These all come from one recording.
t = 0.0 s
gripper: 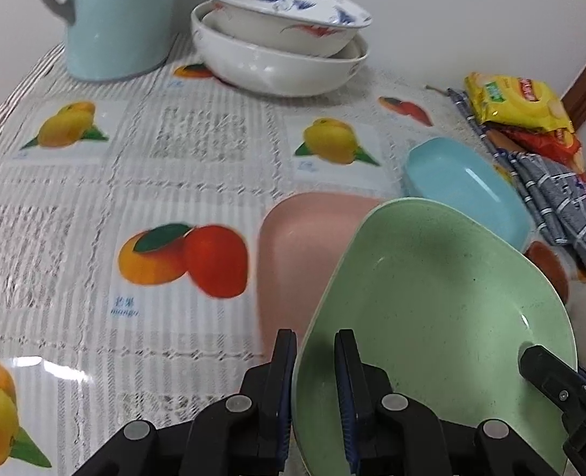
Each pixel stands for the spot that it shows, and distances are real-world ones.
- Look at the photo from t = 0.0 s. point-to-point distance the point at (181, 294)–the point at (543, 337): 0.212 metres.
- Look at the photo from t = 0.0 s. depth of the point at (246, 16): 0.244 metres.
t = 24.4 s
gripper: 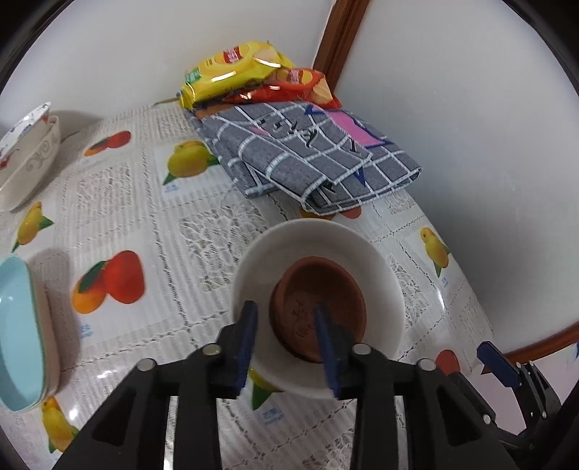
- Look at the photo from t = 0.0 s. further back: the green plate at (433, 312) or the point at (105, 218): The point at (105, 218).
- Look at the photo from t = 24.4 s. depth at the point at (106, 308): 0.141 metres.
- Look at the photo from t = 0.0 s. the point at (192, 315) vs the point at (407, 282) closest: The point at (407, 282).
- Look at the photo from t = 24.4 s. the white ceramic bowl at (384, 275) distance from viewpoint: 0.159 metres.
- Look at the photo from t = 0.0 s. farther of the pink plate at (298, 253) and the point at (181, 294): The pink plate at (298, 253).
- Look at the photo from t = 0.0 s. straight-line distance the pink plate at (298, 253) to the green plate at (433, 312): 0.097 metres.
